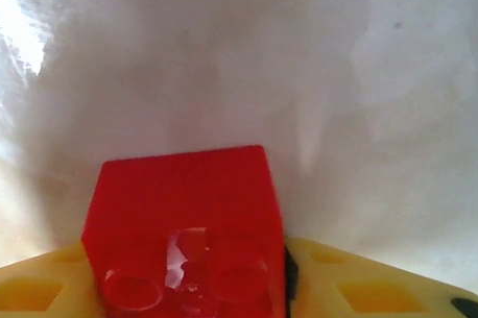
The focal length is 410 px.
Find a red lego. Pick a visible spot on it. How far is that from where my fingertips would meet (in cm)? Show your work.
Where the fingertips would meet: pixel (201, 255), depth ≈ 9.4 cm
Red lego: pixel (182, 237), depth ≈ 6.5 cm
Ahead = object depth - fingertip depth = 6.5 - 9.4 = -2.9 cm
Right of the fingertips ≈ -0.3 cm
Down from the fingertips ≈ -1.3 cm
Straight-line distance = sqrt(ahead^2 + right^2 + down^2) = sqrt((-2.9)^2 + (-0.3)^2 + (-1.3)^2) = 3.2 cm
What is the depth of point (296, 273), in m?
0.074
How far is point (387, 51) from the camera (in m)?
0.070
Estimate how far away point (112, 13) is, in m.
0.066
